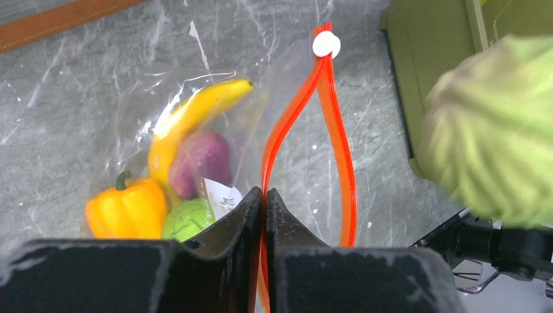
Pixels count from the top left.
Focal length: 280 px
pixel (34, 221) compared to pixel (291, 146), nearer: pixel (34, 221)
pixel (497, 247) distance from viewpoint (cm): 46.2
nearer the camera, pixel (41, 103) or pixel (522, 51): pixel (522, 51)
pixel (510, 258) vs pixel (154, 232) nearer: pixel (154, 232)
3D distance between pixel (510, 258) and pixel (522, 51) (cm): 44.0
